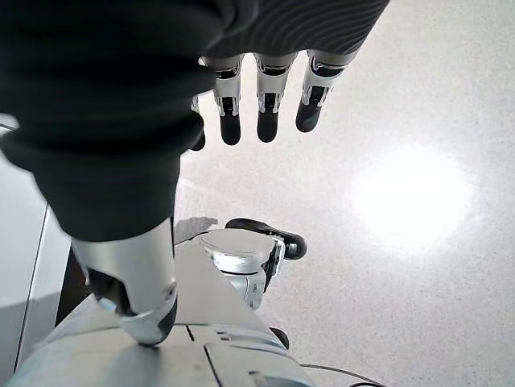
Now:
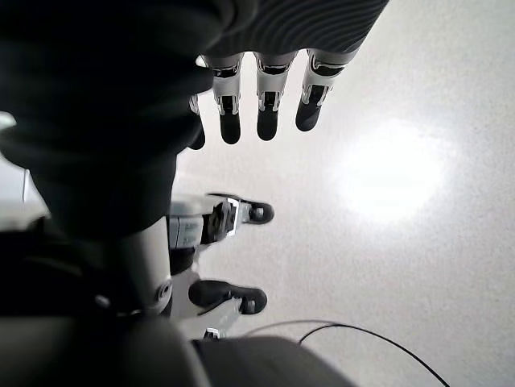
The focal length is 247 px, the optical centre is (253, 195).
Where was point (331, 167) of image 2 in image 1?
[373, 205]
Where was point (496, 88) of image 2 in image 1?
out of view
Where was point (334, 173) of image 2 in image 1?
[375, 212]
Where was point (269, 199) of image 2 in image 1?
[301, 231]
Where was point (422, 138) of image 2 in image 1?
[479, 186]
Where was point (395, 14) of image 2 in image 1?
[457, 48]
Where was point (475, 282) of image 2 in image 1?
out of view
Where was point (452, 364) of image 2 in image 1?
out of view
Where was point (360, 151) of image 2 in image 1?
[407, 192]
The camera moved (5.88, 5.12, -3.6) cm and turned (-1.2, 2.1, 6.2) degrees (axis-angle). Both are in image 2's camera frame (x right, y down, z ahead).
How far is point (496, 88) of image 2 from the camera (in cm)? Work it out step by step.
Match in image 1: out of view, so can't triangulate
Depth ≈ 54.7 cm
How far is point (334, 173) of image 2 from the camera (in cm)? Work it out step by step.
Match in image 1: (375, 212)
Lens distortion: small
With the camera's turn undone = (375, 212) rotated by (1.2, -2.1, -6.2) degrees = (365, 194)
Disparity in x = 365 - 334 = 31 px
Pixels from centre = 365 - 253 = 112 px
Depth = (focal length * move right - pixels from centre * move ahead) / disparity = (247 * 5.88 - 112 * (-3.6)) / 31 = (1452.36 - (-403.2)) / 31 = 1855.56 / 31 = 59.9 cm
